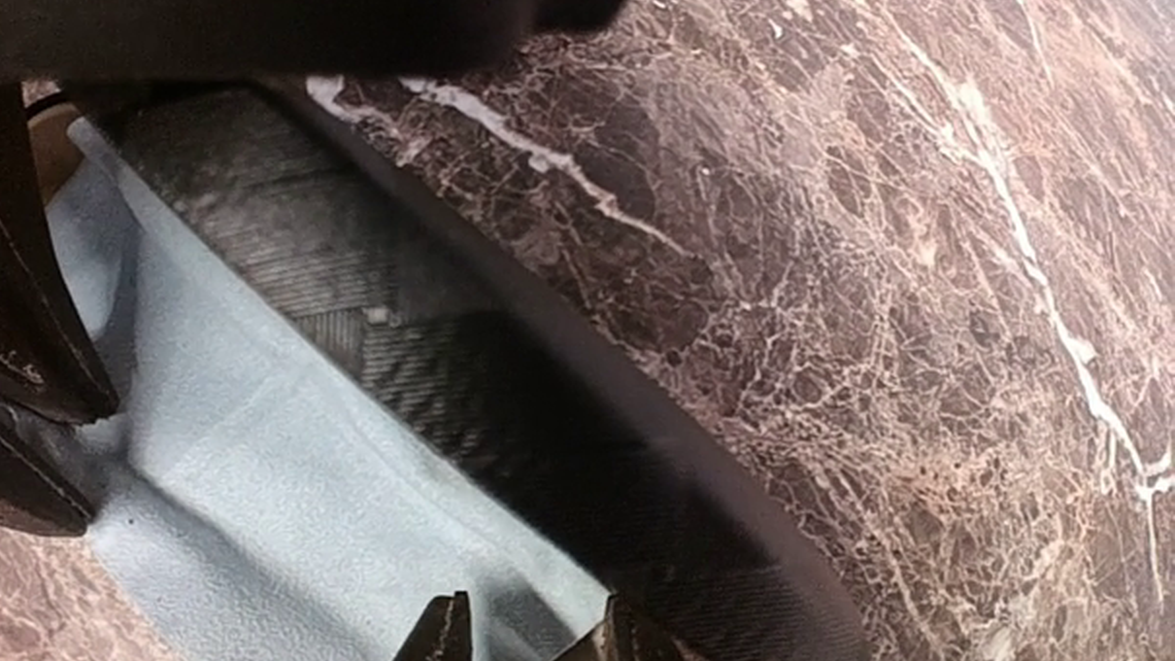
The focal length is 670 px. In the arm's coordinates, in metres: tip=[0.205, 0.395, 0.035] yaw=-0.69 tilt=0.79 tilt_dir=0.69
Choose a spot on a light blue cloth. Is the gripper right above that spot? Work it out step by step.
Light blue cloth: at (278, 525)
Spot straight below the gripper: (520, 607)
Error right in the image ~ -0.043 m
Error up in the image ~ 0.013 m
Image right, in the arm's axes = (cos(yaw), sin(yaw)) = (cos(-0.69), sin(-0.69)) = (0.771, -0.637)
Image up, in the arm's axes = (-sin(yaw), cos(yaw)) = (0.637, 0.771)
Move = error right * image right + error up * image up = -0.043 * (0.771, -0.637) + 0.013 * (0.637, 0.771) = (-0.025, 0.037) m
Goal = tip + move = (0.205, 0.395) + (-0.025, 0.037) = (0.180, 0.432) m
Distance to move = sqrt((-0.025)**2 + 0.037**2) = 0.045 m
Lined up (within 0.02 m)? 0.045 >= 0.02, so no
